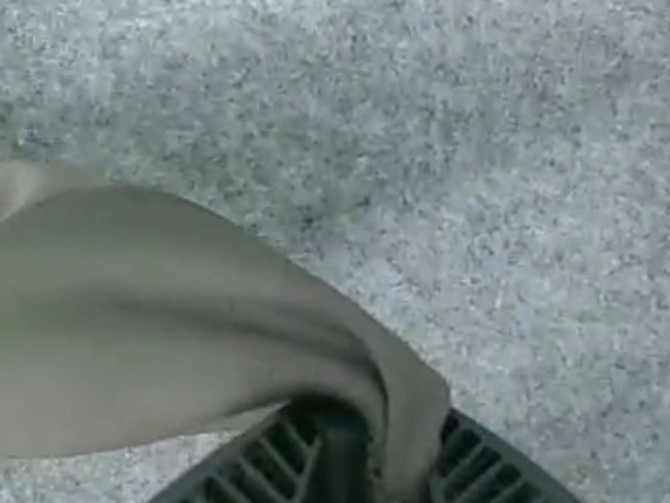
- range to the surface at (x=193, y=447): 28.1 cm.
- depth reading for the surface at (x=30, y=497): 28.0 cm.
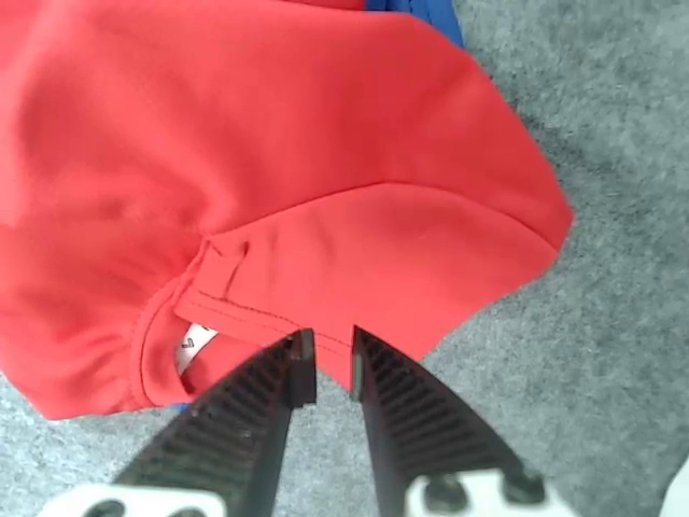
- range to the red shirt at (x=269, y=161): 12.1 cm.
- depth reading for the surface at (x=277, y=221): 13.3 cm.
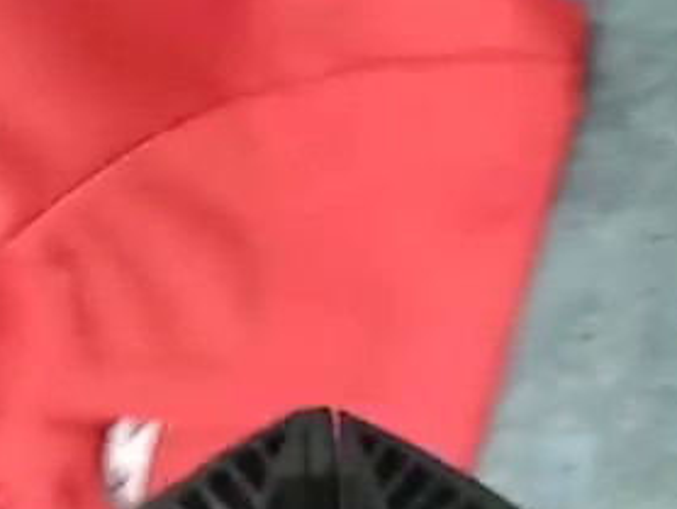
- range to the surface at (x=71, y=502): 24.5 cm.
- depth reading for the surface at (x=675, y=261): 24.5 cm.
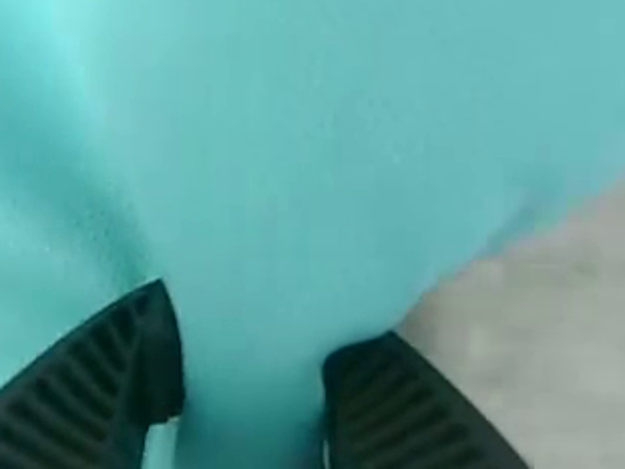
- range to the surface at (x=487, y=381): 20.9 cm.
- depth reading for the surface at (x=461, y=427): 10.4 cm.
